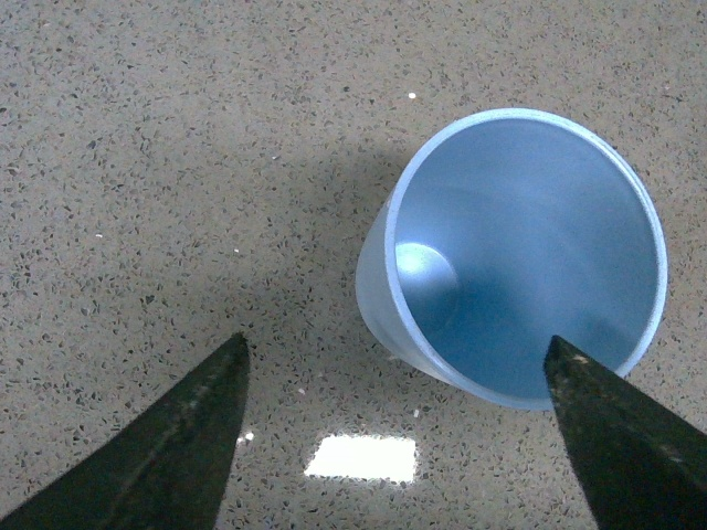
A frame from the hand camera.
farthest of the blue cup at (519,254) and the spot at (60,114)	The spot at (60,114).
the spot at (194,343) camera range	0.189 meters.
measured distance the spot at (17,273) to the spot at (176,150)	0.084 meters.
